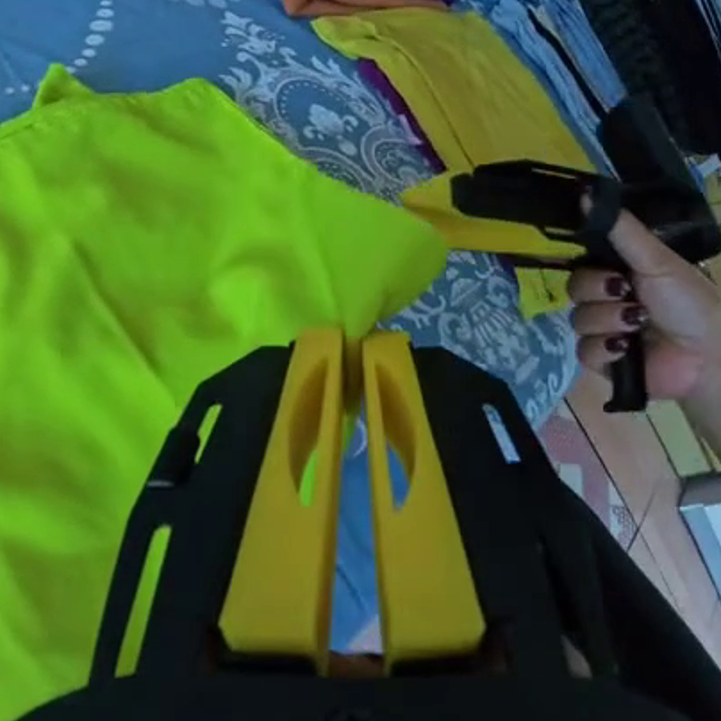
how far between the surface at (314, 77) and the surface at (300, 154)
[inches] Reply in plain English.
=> From the surface at (314, 77) to the surface at (300, 154) it is 5.8 in.
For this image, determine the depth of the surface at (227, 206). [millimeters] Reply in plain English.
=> In this image, the depth of the surface at (227, 206) is roughly 424 mm.
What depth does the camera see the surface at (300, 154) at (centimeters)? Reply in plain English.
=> The range from the camera to the surface at (300, 154) is 53.4 cm.
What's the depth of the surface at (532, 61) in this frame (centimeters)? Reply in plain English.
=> Relative to the camera, the surface at (532, 61) sits at a depth of 80.7 cm.
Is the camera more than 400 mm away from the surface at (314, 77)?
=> yes
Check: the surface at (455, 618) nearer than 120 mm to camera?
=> yes
